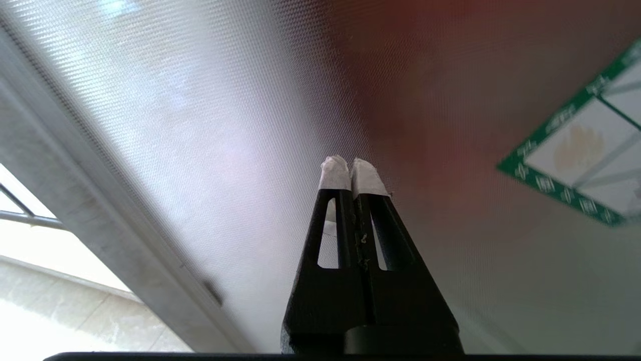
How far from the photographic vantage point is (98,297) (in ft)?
6.688

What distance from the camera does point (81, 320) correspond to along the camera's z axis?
1938 millimetres

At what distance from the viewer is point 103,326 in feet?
6.056

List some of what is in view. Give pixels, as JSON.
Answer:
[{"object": "green-bordered sticker", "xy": [581, 150]}]
